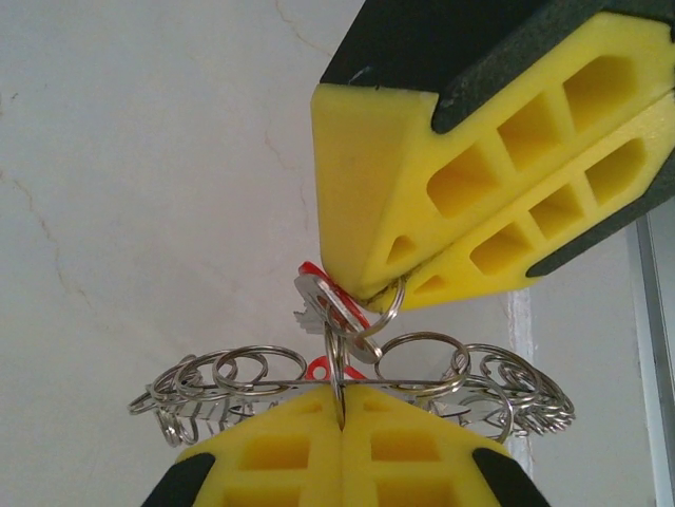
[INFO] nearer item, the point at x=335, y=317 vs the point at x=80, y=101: The point at x=335, y=317.
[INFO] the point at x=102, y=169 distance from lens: 30.2 cm.
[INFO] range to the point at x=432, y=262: 7.4 cm.
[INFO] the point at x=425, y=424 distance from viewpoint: 7.2 cm.
